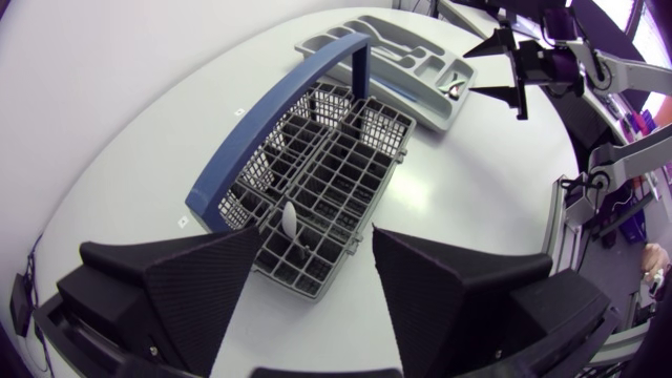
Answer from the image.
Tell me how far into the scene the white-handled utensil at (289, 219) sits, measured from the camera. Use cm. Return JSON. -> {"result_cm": 18.0}
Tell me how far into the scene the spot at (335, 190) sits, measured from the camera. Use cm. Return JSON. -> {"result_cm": 21.1}
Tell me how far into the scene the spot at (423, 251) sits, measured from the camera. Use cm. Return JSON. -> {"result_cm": 6.4}
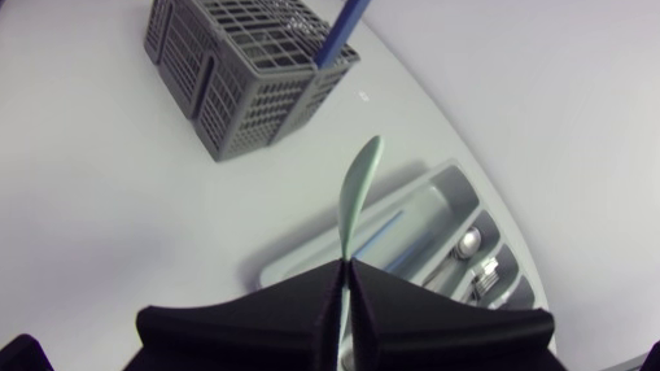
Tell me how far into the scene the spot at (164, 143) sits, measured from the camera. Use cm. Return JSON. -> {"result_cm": 25.8}
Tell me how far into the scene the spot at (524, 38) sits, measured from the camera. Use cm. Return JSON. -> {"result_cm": 48.6}
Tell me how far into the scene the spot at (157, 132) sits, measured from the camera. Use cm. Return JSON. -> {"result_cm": 25.9}
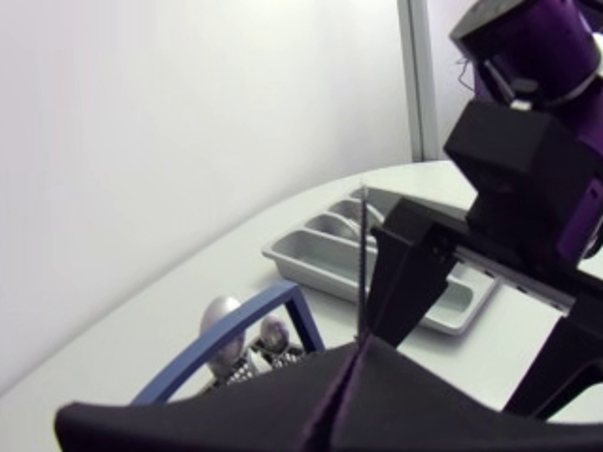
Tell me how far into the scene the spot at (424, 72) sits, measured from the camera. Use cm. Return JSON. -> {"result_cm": 100.5}
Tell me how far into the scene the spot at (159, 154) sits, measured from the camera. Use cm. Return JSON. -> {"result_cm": 80.1}
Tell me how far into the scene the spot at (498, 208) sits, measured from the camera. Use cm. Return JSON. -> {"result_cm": 17.7}
